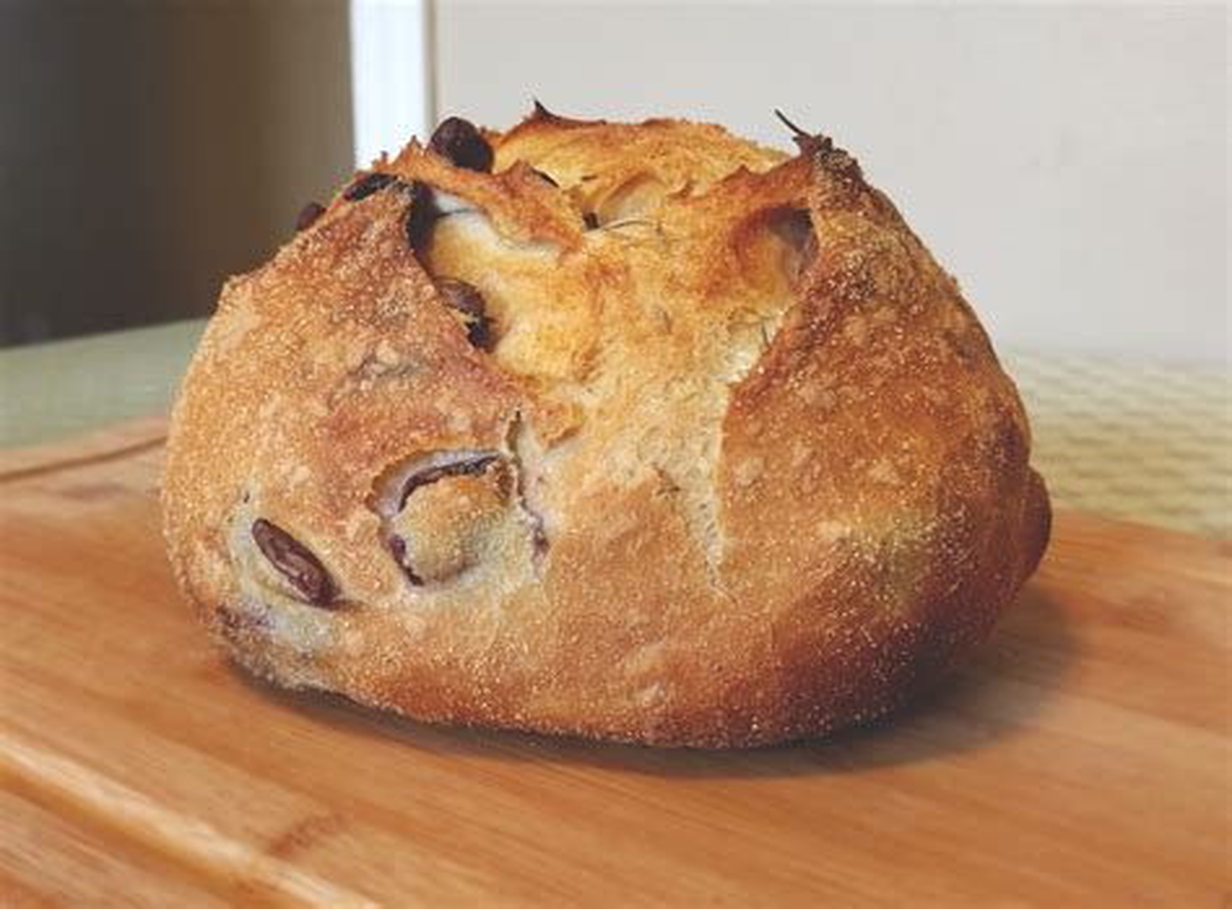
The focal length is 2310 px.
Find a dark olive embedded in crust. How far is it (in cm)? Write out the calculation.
Location: (295, 562)
Opposite edges: (256, 520), (328, 601)
Apparent size = sqrt((328 - 256)^2 + (601 - 520)^2) = 108 px
Actual size: about 2.2 cm
Depth = focal length * actual size / apparent size = 2310 * 2.2 / 108 = 47.1 cm
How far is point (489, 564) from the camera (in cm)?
46.6
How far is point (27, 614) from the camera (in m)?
0.551
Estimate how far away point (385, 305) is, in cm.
48.1
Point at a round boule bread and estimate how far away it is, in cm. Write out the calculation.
Location: (601, 442)
Opposite edges: (172, 435), (1022, 458)
Apparent size = sqrt((1022 - 172)^2 + (458 - 435)^2) = 850 px
Actual size: about 17.4 cm
Depth = focal length * actual size / apparent size = 2310 * 17.4 / 850 = 47.3 cm
